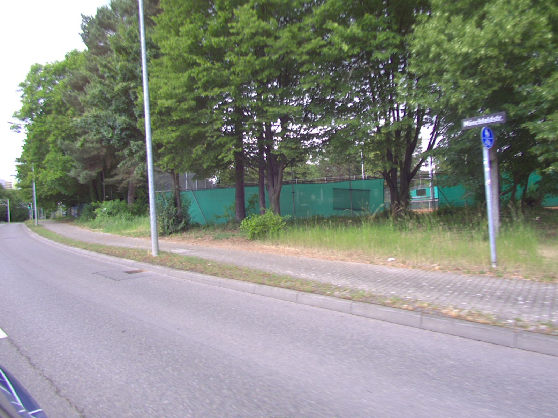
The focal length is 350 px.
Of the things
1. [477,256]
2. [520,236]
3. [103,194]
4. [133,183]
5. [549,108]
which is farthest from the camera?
[103,194]

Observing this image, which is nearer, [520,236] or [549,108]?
[520,236]

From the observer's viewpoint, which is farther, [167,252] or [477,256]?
[167,252]

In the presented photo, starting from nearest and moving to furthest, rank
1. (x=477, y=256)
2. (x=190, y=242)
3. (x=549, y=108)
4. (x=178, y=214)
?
(x=477, y=256) → (x=549, y=108) → (x=190, y=242) → (x=178, y=214)

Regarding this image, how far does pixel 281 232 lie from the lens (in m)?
11.4

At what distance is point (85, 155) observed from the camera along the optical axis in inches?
993

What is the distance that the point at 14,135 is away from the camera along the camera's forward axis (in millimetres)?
31389

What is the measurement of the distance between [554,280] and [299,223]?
1087cm

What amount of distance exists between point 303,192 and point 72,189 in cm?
2231

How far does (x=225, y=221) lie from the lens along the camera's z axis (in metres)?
18.5

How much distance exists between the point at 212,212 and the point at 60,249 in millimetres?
6999

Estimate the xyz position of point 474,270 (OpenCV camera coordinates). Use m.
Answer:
(3.69, 1.13, 6.52)

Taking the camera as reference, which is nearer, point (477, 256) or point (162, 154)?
point (477, 256)

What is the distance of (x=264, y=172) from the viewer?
15.9 m

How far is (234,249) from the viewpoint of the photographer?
1106 cm

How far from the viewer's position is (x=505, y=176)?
9.60 metres

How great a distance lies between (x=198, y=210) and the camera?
61.1 ft

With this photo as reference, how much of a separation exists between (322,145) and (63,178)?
24413 mm

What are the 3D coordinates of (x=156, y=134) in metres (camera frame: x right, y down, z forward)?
(-4.43, -2.60, 12.62)

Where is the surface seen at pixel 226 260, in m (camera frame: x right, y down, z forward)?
(-1.36, 1.31, 9.11)

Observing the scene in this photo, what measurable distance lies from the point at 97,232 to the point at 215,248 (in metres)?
13.7

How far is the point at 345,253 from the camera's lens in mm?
8873

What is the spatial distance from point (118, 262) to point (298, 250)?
5.39 meters
